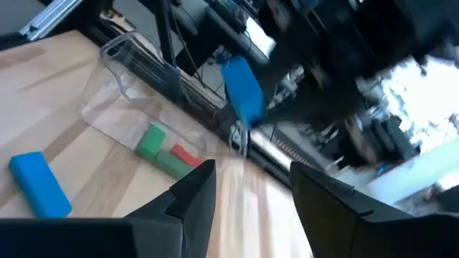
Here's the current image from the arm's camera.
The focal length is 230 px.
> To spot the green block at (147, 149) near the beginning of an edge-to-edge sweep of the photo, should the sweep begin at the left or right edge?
left
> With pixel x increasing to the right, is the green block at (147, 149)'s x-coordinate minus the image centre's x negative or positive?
negative
